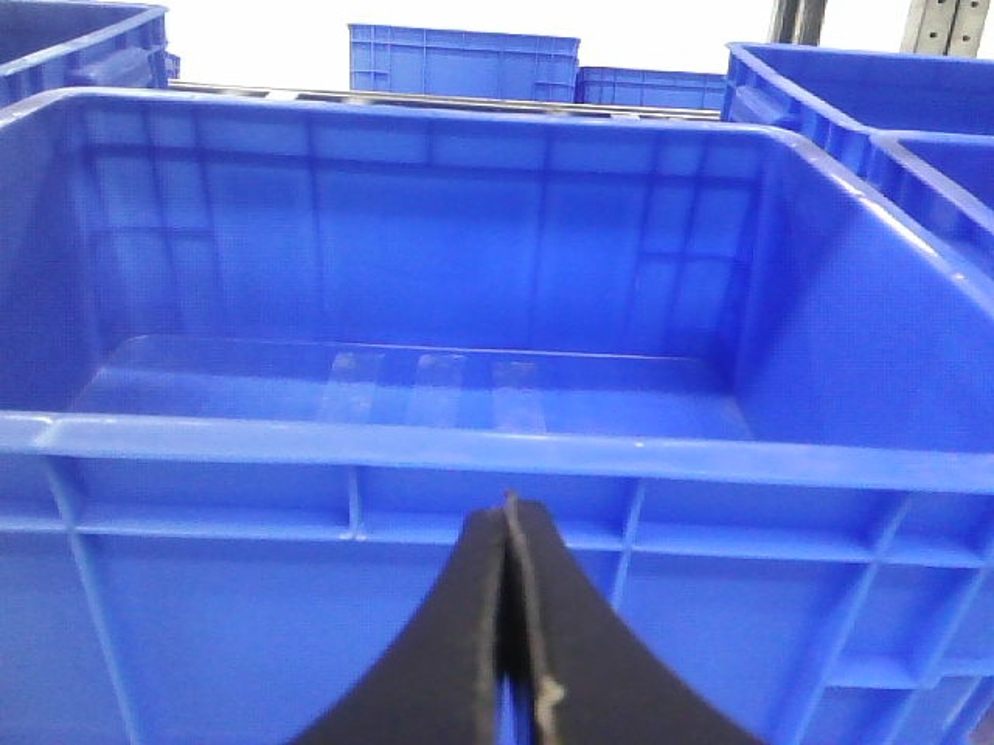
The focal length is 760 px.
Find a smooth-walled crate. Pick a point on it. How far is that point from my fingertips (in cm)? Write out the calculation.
Where the fingertips would meet: pixel (507, 563), depth: about 11.7 cm
Smooth-walled crate: pixel (395, 58), depth: about 116.5 cm
Ahead = object depth - fingertip depth = 116.5 - 11.7 = 104.8 cm
Right of the fingertips: about -16.5 cm
Down from the fingertips: about -48.6 cm
Straight-line distance = sqrt(ahead^2 + right^2 + down^2) = sqrt(104.8^2 + (-16.5)^2 + (-48.6)^2) = 116.7 cm
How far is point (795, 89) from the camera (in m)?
0.550
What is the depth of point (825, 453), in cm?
17.0
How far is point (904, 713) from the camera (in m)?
0.220
